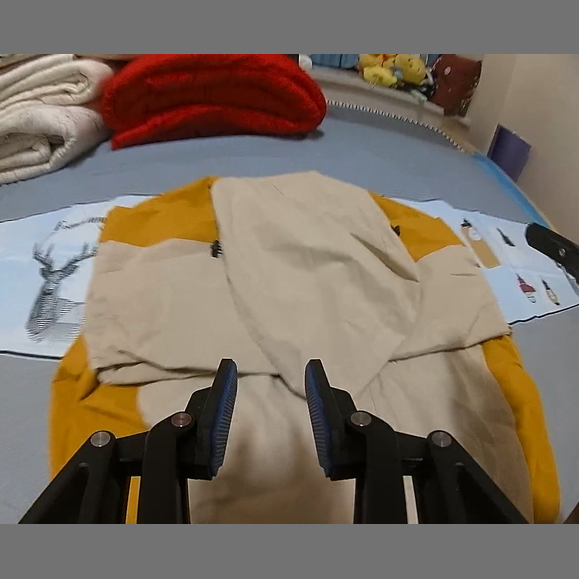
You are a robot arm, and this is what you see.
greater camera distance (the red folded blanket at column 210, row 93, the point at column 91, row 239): The red folded blanket at column 210, row 93
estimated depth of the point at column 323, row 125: 76.8 cm
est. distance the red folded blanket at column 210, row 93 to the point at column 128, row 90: 19.9 cm
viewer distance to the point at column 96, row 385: 20.6 cm
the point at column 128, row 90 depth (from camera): 42.0 cm
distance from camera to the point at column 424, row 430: 22.7 cm
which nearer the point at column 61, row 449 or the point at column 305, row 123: The point at column 61, row 449
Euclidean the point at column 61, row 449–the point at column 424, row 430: 35.5 cm
